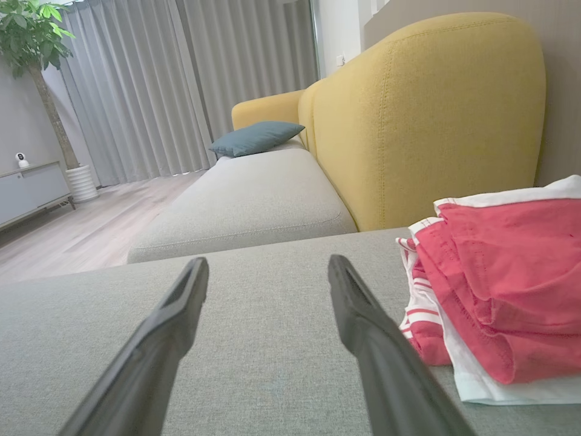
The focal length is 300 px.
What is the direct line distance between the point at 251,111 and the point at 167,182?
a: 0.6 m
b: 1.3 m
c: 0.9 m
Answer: b
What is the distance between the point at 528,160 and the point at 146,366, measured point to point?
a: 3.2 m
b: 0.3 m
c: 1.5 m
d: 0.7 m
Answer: d
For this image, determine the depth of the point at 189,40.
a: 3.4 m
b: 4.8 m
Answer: a
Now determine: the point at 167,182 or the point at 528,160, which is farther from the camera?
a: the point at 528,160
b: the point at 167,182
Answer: b
